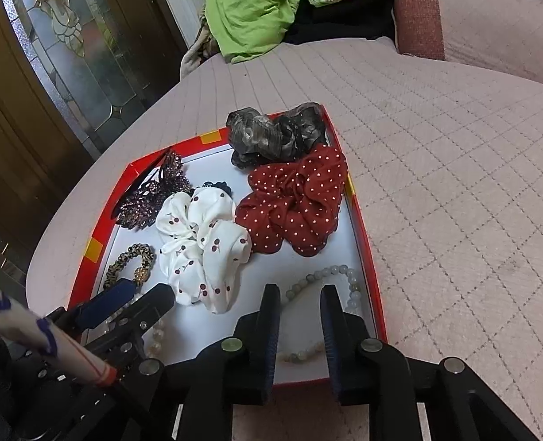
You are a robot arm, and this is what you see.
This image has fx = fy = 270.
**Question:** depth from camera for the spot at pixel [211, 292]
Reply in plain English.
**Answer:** Around 0.161 metres.

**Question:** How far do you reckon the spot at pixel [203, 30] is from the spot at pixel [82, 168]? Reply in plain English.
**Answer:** ~0.584 metres

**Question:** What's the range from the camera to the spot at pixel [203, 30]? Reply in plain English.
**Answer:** Close to 0.618 metres.

